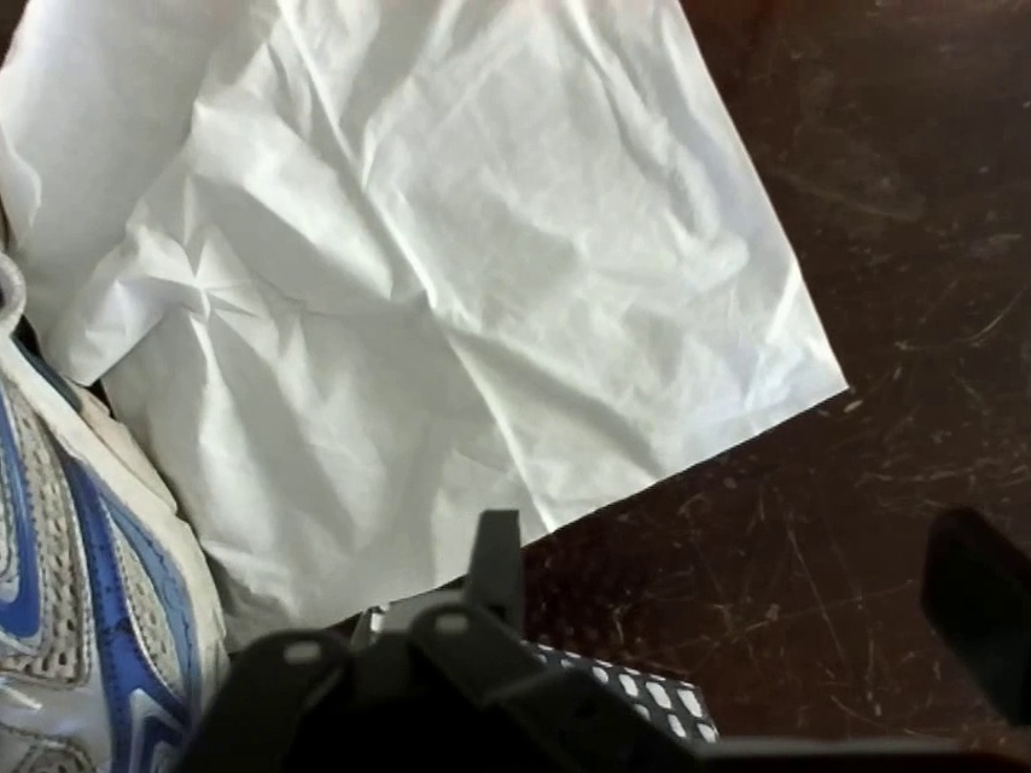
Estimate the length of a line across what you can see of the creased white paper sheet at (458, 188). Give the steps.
Real span ≈ 19.5 cm
Endpoints: (59, 373), (708, 73)
Span in pixels = √((708 - 59)² + (373 - 73)²) = 715 px
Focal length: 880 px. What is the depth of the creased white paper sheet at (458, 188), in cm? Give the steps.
Distance from the camera = focal length × real span / span in pixels = 880 × 19.5 / 715 = 24.0 cm
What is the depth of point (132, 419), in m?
0.253
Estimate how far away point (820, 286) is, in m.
0.262
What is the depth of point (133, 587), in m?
0.228
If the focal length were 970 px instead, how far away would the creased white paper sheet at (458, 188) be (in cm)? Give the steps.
Distance from the camera = focal length × real span / span in pixels = 970 × 19.5 / 715 = 26.5 cm
